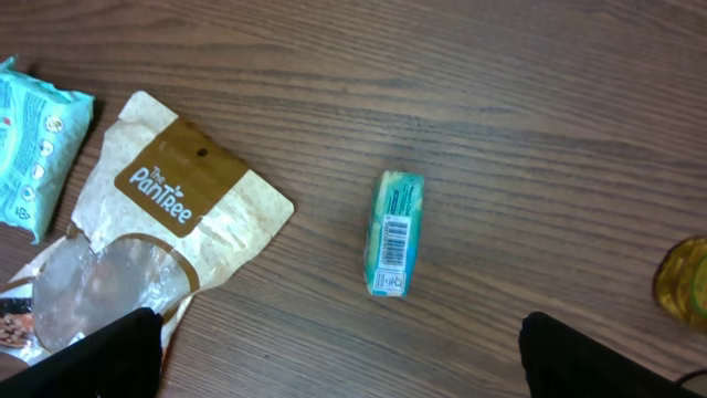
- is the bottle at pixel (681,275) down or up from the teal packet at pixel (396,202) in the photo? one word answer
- down
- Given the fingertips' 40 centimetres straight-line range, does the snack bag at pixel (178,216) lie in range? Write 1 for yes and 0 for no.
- 1
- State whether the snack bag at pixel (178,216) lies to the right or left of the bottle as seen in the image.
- left
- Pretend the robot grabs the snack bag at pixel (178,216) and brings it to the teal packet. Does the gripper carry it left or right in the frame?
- right
